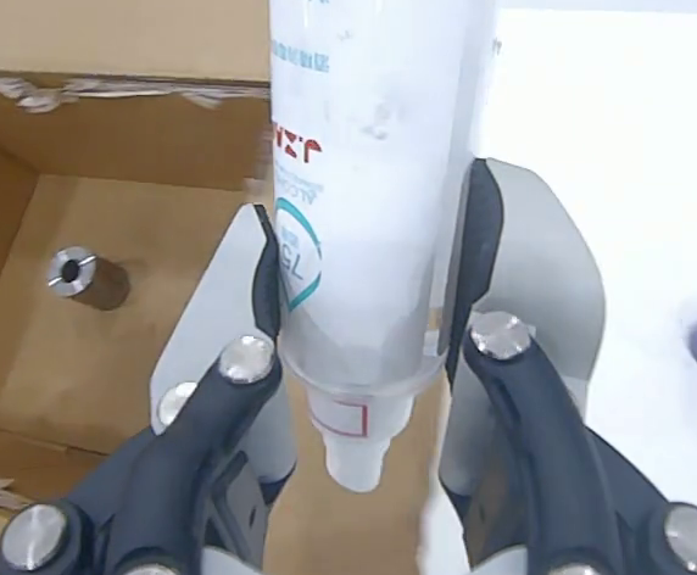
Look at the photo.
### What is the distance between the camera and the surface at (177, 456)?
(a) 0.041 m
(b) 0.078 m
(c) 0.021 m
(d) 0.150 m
b

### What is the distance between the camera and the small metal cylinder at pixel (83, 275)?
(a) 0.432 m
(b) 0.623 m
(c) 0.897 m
a

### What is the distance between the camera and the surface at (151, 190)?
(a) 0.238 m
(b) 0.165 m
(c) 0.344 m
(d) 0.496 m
d

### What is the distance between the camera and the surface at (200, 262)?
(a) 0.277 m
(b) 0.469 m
b

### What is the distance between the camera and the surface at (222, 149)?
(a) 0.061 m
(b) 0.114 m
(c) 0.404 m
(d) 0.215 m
c

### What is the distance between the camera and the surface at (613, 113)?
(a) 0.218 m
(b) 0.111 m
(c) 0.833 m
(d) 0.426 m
d

